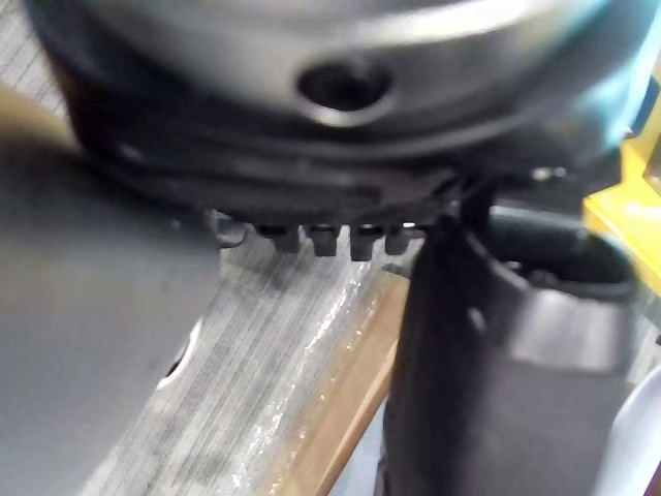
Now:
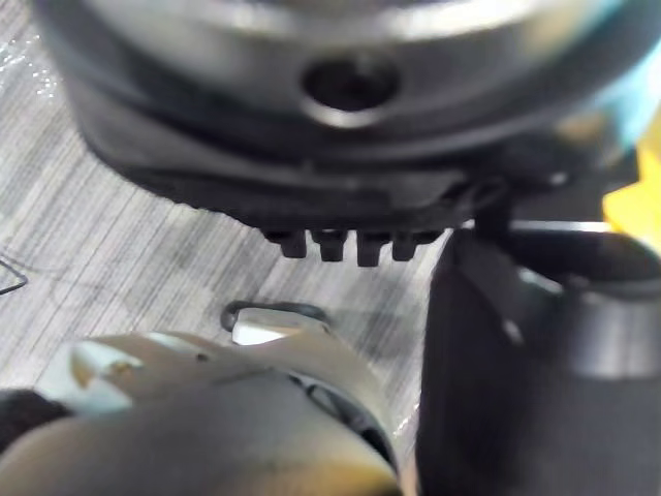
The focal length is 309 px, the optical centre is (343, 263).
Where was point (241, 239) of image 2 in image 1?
hidden
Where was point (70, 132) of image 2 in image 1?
out of view
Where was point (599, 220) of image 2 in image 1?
moved
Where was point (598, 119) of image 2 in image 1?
moved
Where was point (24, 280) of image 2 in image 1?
out of view
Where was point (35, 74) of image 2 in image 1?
out of view
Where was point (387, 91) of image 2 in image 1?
on the gripper
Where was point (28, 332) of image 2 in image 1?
out of view
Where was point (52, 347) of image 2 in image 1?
out of view
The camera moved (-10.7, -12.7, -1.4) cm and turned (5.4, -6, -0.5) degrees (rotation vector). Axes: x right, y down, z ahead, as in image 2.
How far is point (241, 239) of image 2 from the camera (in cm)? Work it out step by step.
Match in image 1: hidden, so can't triangulate
Depth: about 60.2 cm
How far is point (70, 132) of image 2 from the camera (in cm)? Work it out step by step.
Match in image 1: out of view, so can't triangulate
Depth: about 53.8 cm
